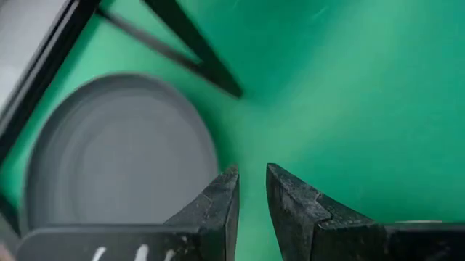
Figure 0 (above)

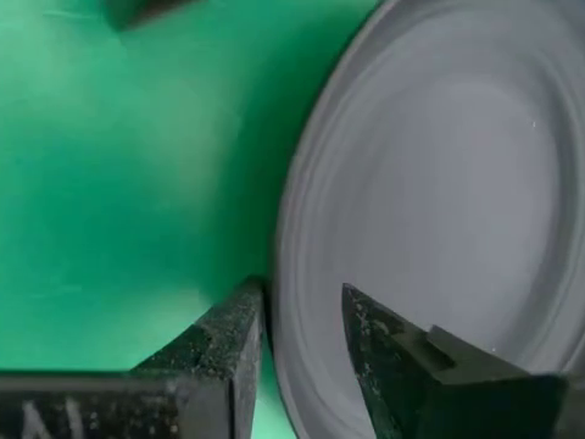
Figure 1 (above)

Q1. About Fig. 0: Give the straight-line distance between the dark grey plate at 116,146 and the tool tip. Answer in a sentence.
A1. The dark grey plate at 116,146 is 189 mm away.

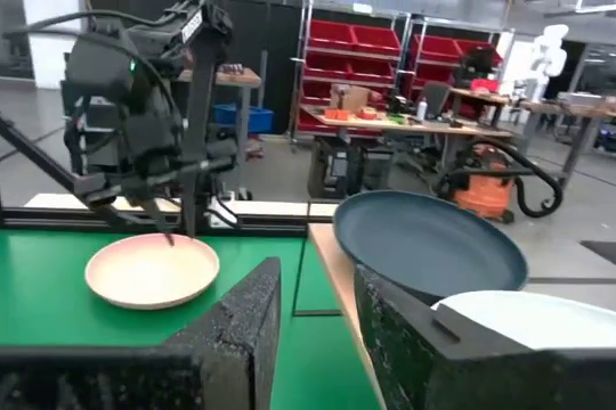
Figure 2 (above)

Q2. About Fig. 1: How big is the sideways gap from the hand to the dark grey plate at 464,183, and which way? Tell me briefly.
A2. Best guess: 68 mm right.

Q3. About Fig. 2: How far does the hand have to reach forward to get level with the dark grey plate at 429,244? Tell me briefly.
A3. 271 mm along the approach axis.

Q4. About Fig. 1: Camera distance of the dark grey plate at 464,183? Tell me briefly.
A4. 150 mm or so.

